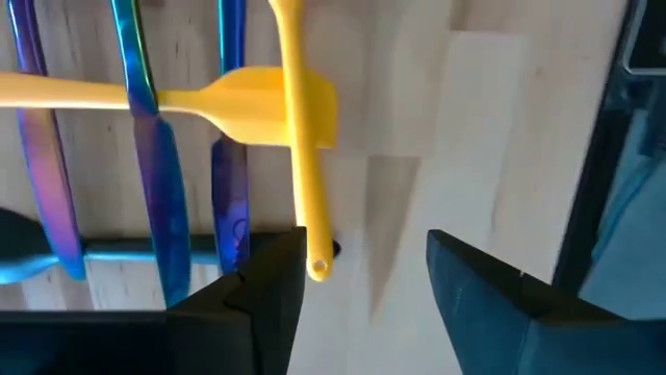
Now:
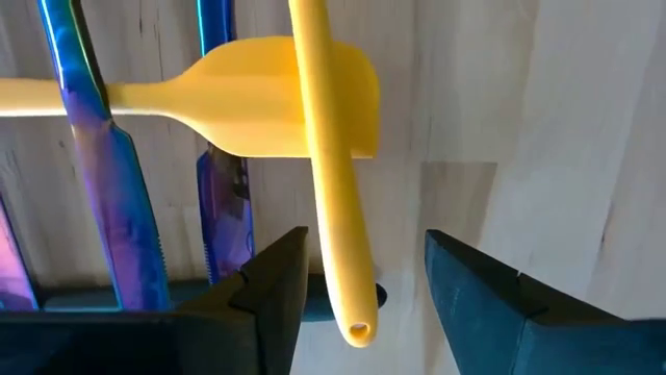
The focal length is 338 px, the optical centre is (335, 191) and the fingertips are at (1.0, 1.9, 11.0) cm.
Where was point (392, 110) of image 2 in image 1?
[348, 117]
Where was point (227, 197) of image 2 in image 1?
[232, 173]
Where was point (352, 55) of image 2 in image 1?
[320, 81]
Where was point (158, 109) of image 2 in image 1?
[191, 109]
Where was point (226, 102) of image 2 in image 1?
[238, 107]
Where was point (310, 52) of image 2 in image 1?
[294, 78]
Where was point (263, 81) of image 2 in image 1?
[263, 94]
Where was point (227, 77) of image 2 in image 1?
[240, 91]
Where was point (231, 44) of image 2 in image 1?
[244, 69]
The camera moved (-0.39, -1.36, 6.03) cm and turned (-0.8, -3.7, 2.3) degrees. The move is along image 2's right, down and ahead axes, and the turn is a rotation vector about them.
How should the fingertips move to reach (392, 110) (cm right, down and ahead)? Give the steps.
Same point in image 1: (348, 117)
Lens distortion: small
With the camera's turn undone = (348, 117) rotated by (0.8, 3.7, -2.3) degrees = (367, 111)
Disparity in x = 367 − 392 = -25 px
Pixels from centre = 367 − 335 = 32 px
Depth = (focal length × move right − pixels from centre × move ahead) / disparity = (338 × (-0.39) − 32 × 6.03) / (-25) = (-131.82 − 192.96) / (-25) = -324.78 / (-25) = 13.0 cm
Right of the camera = (x − centre x) × depth / focal length = (392 − 335) × 13.0 / 338 = 2.2 cm
Down from the camera = (y − centre y) × depth / focal length = (110 − 191) × 13.0 / 338 = -3.1 cm
Offset = (right, down, depth) − fingertips = (2.2, -3.1, 13.0) − (1.0, 1.9, 11.0) = (1.2, -5.0, 2.0) cm
Would the fingertips close on that exact spot? no
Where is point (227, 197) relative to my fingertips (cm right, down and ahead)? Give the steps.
Same point in image 1: (232, 173)
Lens distortion: small
With the camera's turn undone = (232, 173) rotated by (0.8, 3.7, -2.3) degrees = (255, 172)
Disparity in x = 255 − 227 = 28 px
Pixels from centre = 255 − 335 = -80 px
Depth = (focal length × move right − pixels from centre × move ahead) / disparity = (338 × (-0.39) − (-80) × 6.03) / 28 = (-131.82 − (-482.4)) / 28 = 350.58 / 28 = 12.5 cm
Right of the camera = (x − centre x) × depth / focal length = (227 − 335) × 12.5 / 338 = -4.0 cm
Down from the camera = (y − centre y) × depth / focal length = (197 − 191) × 12.5 / 338 = 0.2 cm
Offset = (right, down, depth) − fingertips = (-4.0, 0.2, 12.5) − (1.0, 1.9, 11.0) = (-5.0, -1.7, 1.5) cm
Would the fingertips close on that exact spot? no
